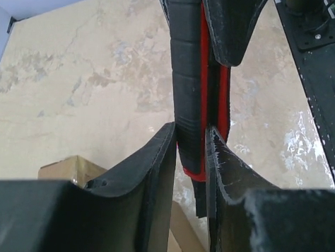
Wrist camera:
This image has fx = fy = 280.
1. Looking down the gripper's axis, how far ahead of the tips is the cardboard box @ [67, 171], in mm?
approximately 82mm
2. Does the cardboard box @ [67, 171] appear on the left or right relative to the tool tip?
left
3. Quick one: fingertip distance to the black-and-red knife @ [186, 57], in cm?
approximately 4.6cm
